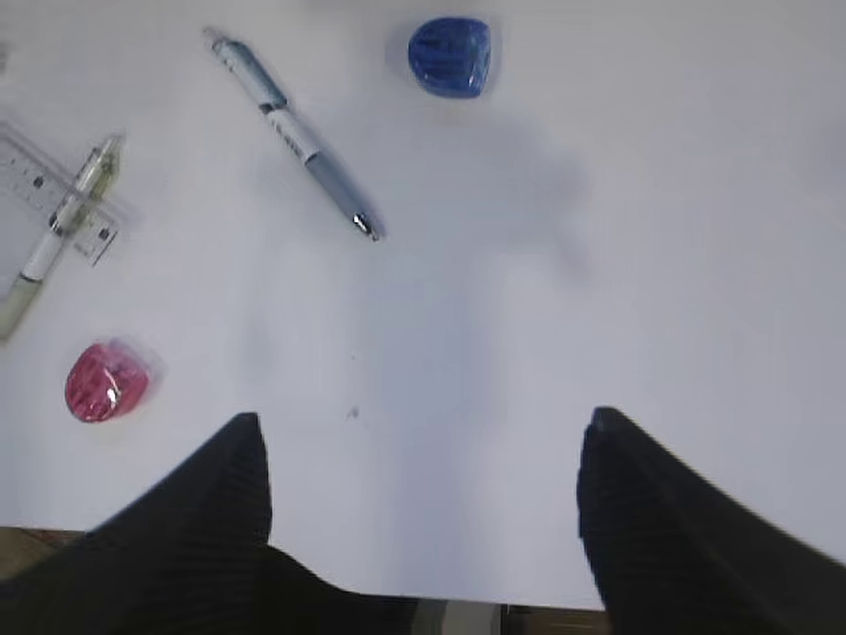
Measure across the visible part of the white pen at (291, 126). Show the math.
Actual span ≈ 14.7 cm
Opposite edges: (215, 30), (378, 235)
Apparent span = √((378 − 215)² + (235 − 30)²) = 262 px
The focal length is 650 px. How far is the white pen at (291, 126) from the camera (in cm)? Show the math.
Distance = focal length × actual span ÷ apparent span = 650 × 14.7 ÷ 262 = 36.5 cm
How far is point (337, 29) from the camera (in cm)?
35.0
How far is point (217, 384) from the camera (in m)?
0.363
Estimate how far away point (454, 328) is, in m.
0.343
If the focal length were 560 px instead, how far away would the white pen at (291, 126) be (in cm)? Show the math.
Distance = focal length × actual span ÷ apparent span = 560 × 14.7 ÷ 262 = 31.4 cm
